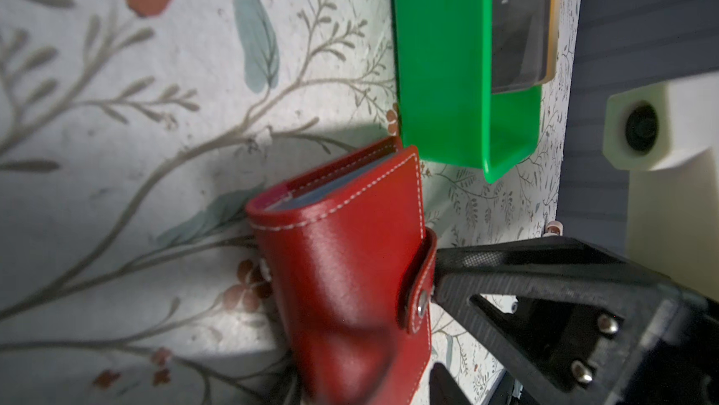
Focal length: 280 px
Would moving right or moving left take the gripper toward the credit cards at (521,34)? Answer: Right.
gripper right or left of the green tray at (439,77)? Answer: Left.
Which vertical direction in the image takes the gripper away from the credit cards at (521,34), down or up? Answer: Down.
